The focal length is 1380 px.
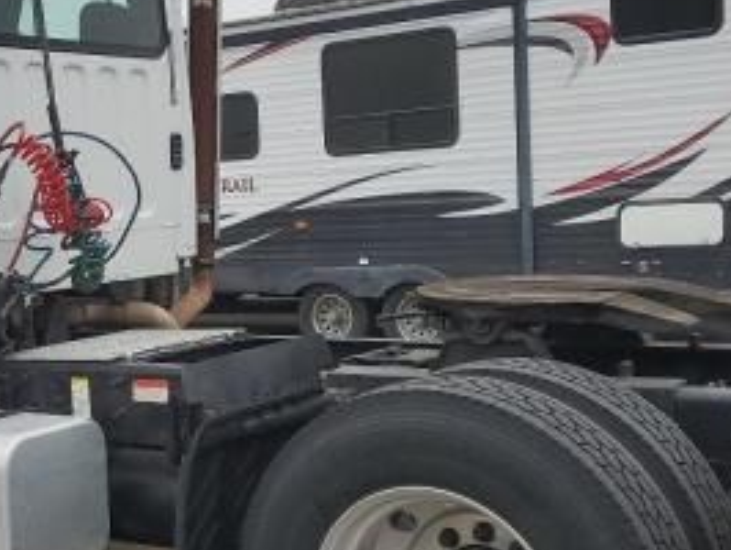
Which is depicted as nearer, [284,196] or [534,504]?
[534,504]

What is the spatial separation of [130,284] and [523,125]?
18.2ft

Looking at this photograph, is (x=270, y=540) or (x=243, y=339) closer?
(x=270, y=540)

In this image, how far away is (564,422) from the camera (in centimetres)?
309

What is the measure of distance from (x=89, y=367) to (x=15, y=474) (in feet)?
1.77

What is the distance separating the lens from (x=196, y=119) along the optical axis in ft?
18.7

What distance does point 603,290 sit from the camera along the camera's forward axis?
4.47 m

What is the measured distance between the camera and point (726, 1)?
9.60 metres

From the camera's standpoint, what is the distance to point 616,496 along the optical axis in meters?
2.93

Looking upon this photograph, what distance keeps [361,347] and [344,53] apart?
6.38 m

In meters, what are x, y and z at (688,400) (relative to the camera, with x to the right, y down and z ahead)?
(0.86, 0.34, 3.79)

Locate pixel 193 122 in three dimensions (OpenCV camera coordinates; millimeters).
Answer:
(-713, -632, 5685)

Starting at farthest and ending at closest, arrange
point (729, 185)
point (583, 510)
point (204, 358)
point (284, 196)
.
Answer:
point (284, 196)
point (729, 185)
point (204, 358)
point (583, 510)

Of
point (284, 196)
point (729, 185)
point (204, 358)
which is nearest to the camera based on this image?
point (204, 358)

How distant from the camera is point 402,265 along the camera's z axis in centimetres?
1110

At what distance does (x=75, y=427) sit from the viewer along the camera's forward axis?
4.12 m

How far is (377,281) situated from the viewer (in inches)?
440

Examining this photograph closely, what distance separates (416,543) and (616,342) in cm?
162

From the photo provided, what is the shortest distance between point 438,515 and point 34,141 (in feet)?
7.27

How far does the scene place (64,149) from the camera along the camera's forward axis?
16.0 feet

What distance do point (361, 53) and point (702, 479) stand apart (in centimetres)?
832

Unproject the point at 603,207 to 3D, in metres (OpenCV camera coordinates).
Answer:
(1.71, -0.49, 10.23)

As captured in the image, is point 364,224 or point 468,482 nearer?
point 468,482
